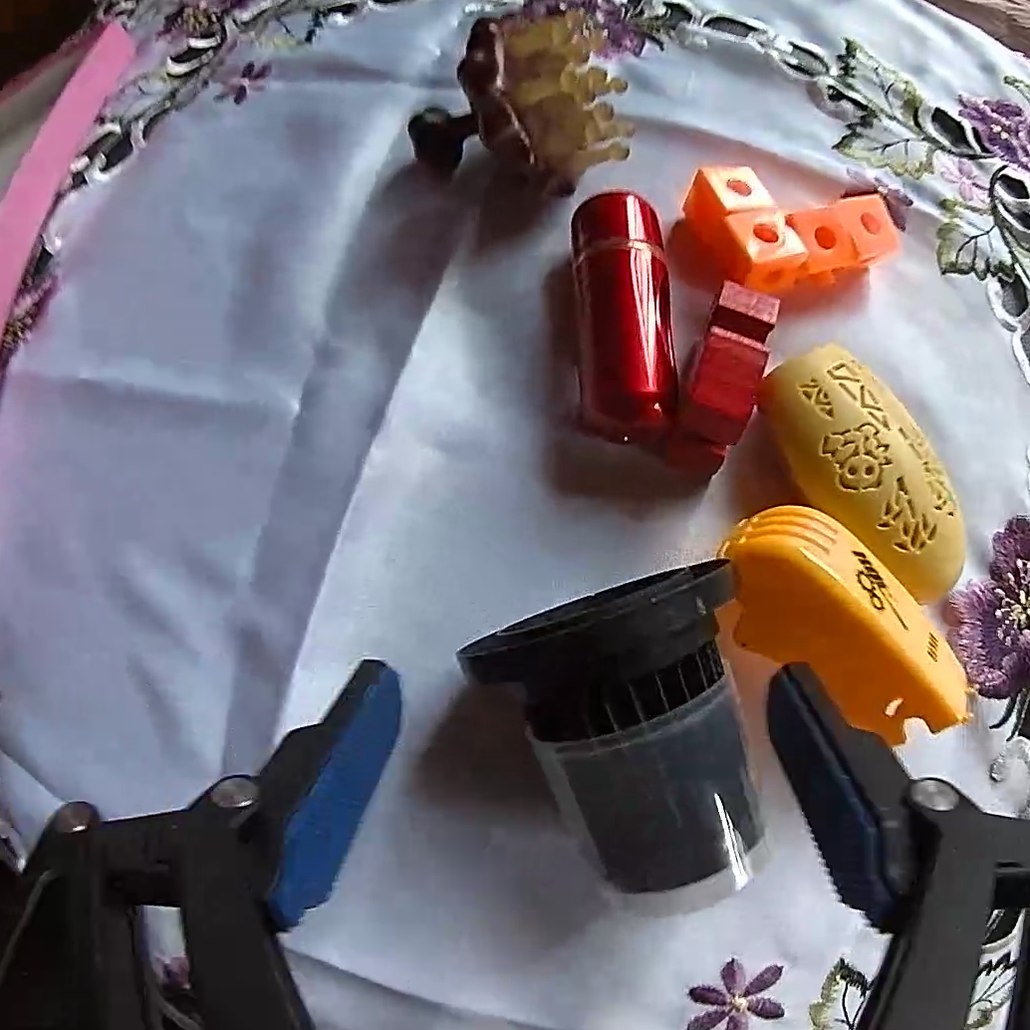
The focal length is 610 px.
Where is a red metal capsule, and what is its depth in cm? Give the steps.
Position in the image: (622, 316)
Edges: (577, 320), (671, 315)
Size in the image = sqrt((671 - 577)**2 + (320 - 315)**2) = 94 px
Real size ~ 2.4 cm
Distance = focal length * real size / size in the image = 610 * 2.4 / 94 = 15.6 cm
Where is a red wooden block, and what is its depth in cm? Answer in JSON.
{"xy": [721, 376], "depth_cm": 13.5}
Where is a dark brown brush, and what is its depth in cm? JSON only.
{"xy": [527, 98], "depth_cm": 13.8}
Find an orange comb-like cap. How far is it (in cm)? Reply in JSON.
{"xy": [845, 635], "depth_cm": 11.9}
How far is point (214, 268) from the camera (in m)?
0.168
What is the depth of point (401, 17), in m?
0.201
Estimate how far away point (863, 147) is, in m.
0.193
